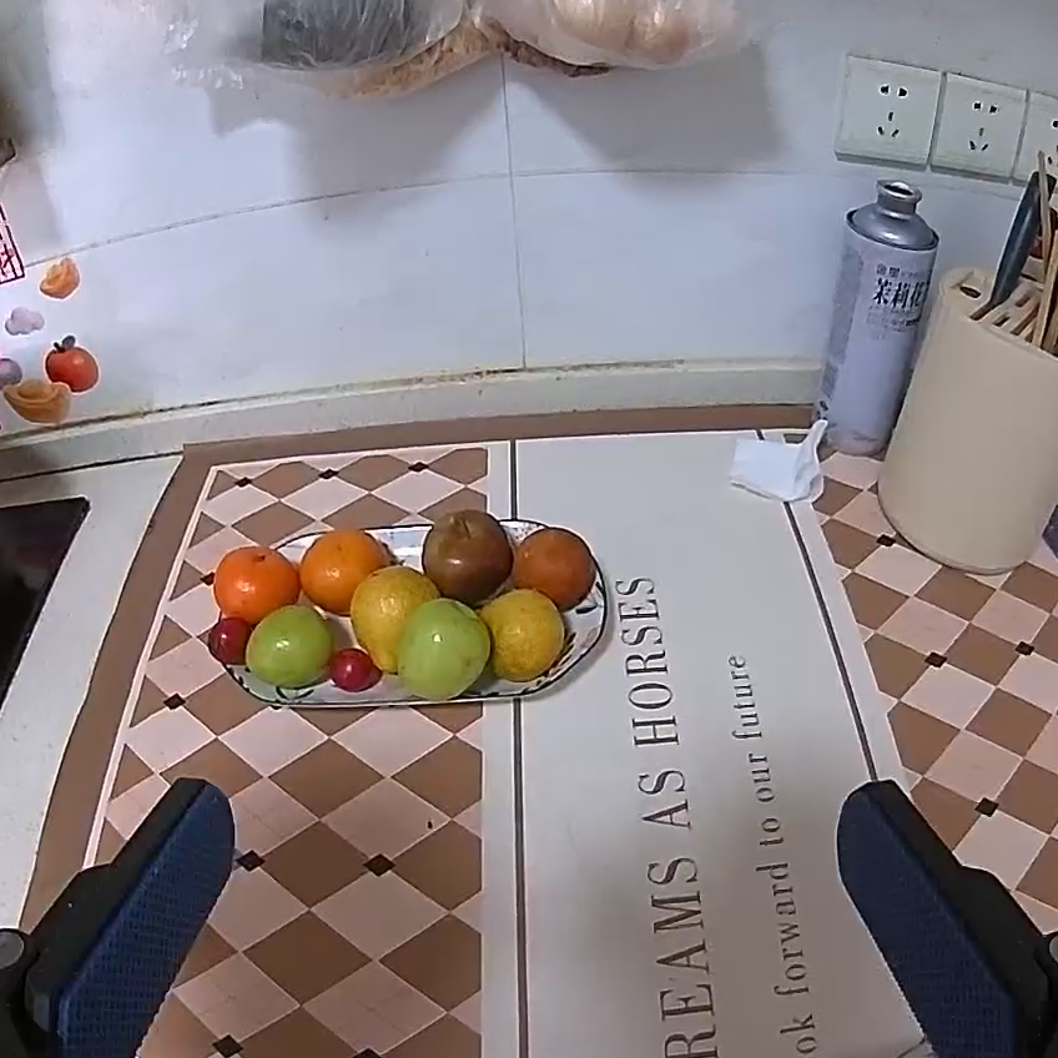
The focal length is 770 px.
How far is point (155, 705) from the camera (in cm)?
51.4
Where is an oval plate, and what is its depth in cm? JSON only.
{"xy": [590, 639], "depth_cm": 51.1}
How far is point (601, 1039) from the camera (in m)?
0.354
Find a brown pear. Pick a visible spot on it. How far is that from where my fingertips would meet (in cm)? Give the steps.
Where the fingertips would meet: pixel (539, 783), depth ≈ 12.9 cm
Brown pear: pixel (464, 553), depth ≈ 51.6 cm
Forward = object depth - fingertip depth = 51.6 - 12.9 = 38.7 cm
Right of the fingertips ≈ -4.7 cm
Down from the fingertips ≈ -4.8 cm
Straight-line distance = √(forward² + right² + down²) = √(38.7² + (-4.7)² + (-4.8)²) = 39.3 cm
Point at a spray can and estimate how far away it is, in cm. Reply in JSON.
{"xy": [877, 318], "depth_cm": 55.8}
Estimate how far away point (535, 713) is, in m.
0.500
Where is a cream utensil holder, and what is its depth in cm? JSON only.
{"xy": [991, 432], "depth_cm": 47.0}
